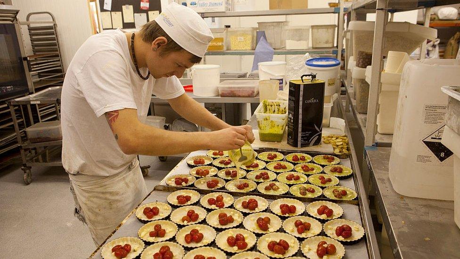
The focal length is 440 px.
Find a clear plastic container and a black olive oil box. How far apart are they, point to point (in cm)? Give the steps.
Clear plastic container: pixel (272, 120), depth: about 202.9 cm
Black olive oil box: pixel (305, 112), depth: about 190.5 cm
Offset across the image: about 13.6 cm
Depth offset = 202.9 - 190.5 = 12.4 cm
Distance = sqrt(offset across the image^2 + depth offset^2) = sqrt(13.6^2 + 12.4^2) = 18.4 cm
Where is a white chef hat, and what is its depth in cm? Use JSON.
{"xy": [185, 28], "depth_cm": 151.8}
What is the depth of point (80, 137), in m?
1.66
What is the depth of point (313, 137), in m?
1.98
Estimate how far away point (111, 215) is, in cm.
184.1
